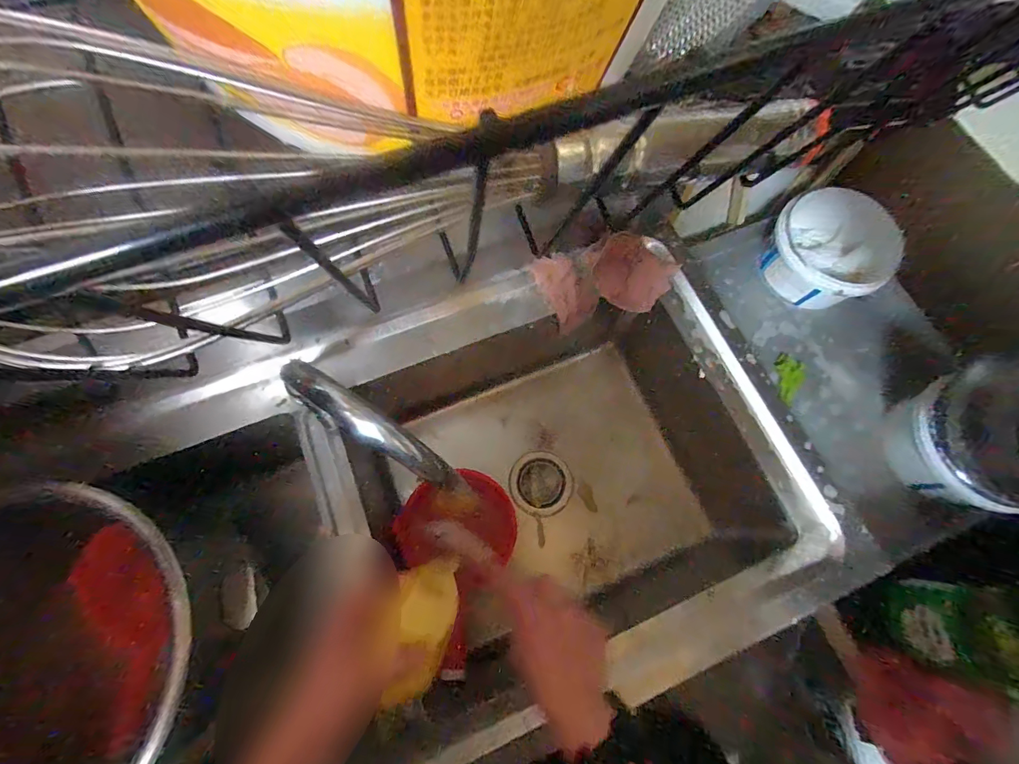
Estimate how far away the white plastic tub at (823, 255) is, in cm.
78.8
